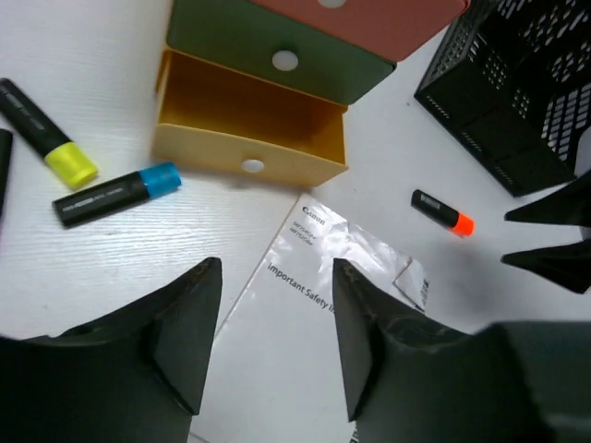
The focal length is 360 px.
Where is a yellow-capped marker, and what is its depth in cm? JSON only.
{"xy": [42, 129], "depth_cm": 29.5}
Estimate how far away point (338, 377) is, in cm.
36.8
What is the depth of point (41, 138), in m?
0.294
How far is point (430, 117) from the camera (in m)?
0.554
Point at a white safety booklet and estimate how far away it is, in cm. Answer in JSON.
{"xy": [305, 305], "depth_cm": 37.4}
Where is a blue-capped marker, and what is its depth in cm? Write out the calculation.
Pixel: (115, 194)
Endpoints: (57, 216), (179, 173)
Size in pixels = sqrt((179 - 57)^2 + (216 - 173)^2) = 129 px
Real size: about 10.5 cm
Depth = focal length * real size / size in pixels = 360 * 10.5 / 129 = 29.3 cm
